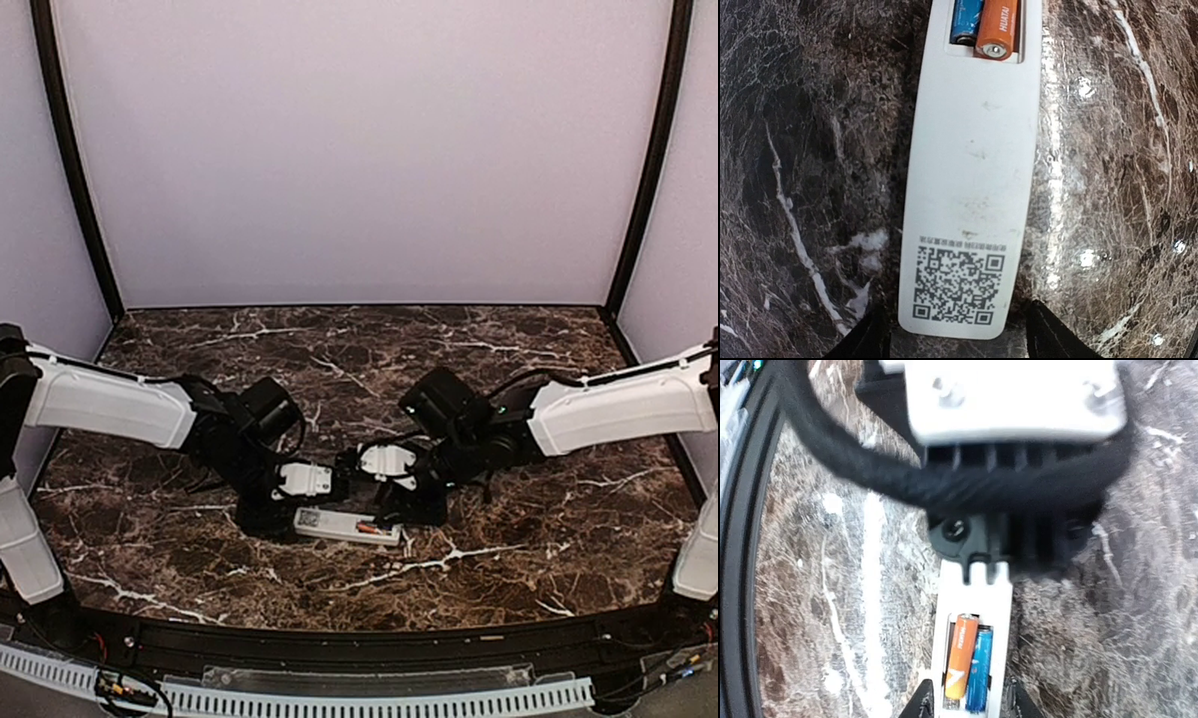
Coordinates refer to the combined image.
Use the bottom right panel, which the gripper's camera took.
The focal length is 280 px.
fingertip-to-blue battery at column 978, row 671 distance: 1.2 inches.
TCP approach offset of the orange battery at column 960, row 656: 1.0 inches.
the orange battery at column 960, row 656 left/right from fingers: Left by 0.2 inches.
